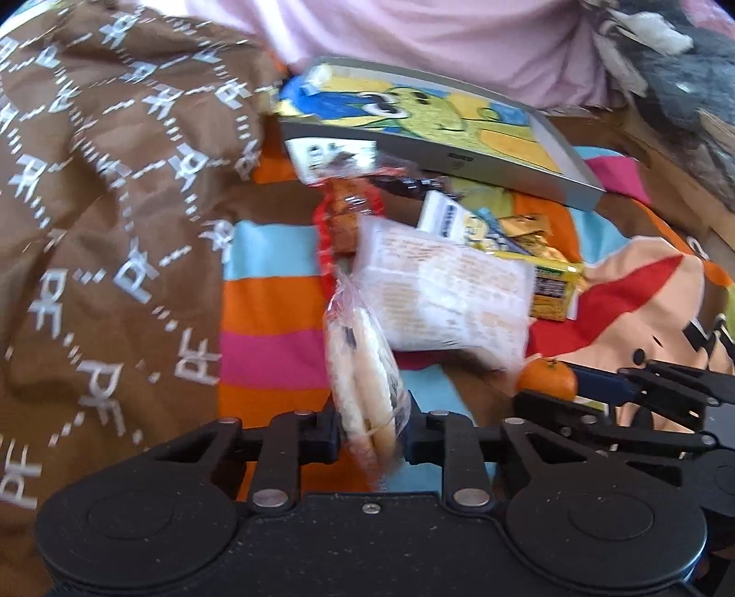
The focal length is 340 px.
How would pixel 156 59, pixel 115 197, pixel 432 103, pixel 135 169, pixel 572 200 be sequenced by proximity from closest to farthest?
pixel 115 197, pixel 135 169, pixel 156 59, pixel 572 200, pixel 432 103

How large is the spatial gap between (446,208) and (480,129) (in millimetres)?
239

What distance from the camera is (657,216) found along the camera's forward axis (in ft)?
1.108

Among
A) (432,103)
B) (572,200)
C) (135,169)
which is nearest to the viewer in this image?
(135,169)

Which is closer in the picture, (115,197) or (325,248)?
(115,197)

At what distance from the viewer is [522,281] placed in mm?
223

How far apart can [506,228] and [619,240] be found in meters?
0.158

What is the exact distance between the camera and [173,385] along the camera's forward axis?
14.2 cm

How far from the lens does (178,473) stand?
0.200 ft

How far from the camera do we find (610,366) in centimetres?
23.5

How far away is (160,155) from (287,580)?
0.842 ft

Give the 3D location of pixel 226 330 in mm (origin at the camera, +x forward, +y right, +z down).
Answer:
(193, -87, 8)

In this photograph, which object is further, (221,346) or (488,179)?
(488,179)

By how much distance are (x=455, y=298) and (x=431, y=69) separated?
0.431 meters

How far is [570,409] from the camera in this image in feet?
0.467

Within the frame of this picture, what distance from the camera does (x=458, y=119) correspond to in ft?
1.310

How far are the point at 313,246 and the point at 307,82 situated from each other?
25.8cm

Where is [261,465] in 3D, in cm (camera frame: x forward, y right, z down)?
(7.1, -2.5, 3.4)

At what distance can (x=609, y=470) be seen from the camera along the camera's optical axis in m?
0.060

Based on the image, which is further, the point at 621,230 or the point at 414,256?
the point at 621,230

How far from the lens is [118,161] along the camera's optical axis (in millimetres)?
163

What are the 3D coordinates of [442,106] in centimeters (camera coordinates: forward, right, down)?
(41.3, 10.0, -29.7)

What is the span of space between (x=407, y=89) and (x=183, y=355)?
0.471 m
